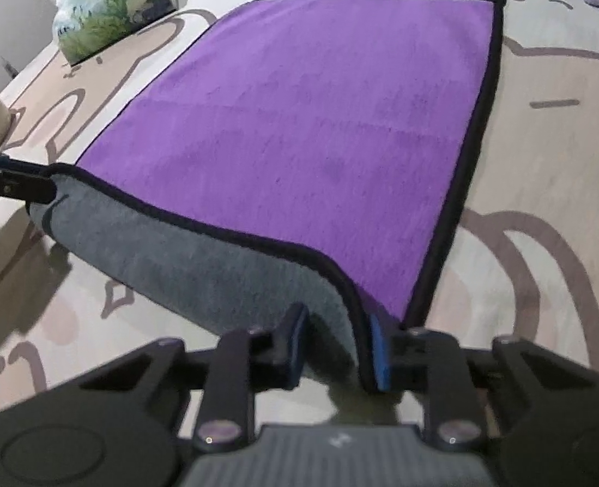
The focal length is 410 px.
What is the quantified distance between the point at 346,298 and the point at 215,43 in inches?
12.48

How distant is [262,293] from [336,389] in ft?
0.165

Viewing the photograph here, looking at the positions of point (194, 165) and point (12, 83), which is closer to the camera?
point (194, 165)

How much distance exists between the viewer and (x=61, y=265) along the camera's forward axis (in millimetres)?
254

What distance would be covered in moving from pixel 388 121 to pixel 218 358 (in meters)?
0.190

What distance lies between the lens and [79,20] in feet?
1.403

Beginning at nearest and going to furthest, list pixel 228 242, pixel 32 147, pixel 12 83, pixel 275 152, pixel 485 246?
pixel 485 246 → pixel 228 242 → pixel 275 152 → pixel 32 147 → pixel 12 83

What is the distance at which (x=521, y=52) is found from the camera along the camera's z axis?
0.245 metres

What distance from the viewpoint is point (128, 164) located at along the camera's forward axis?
0.280 m

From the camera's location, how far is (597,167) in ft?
0.585

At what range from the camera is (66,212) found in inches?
9.78

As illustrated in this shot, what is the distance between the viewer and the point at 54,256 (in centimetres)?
26.2

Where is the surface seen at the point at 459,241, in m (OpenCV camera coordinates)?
(0.076, -0.001, 0.183)

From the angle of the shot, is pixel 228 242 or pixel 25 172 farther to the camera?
pixel 25 172

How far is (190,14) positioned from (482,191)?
0.430m

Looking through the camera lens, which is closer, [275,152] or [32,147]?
[275,152]

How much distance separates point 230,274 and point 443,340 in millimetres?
112

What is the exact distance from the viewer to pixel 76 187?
0.829 ft

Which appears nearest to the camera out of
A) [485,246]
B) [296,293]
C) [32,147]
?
[296,293]

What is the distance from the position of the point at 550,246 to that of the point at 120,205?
9.57 inches

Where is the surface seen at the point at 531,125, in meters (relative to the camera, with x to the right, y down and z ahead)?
(0.137, -0.070, 0.206)

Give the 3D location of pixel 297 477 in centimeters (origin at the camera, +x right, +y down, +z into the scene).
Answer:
(-0.1, 3.2, 4.9)

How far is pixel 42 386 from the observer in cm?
20.3
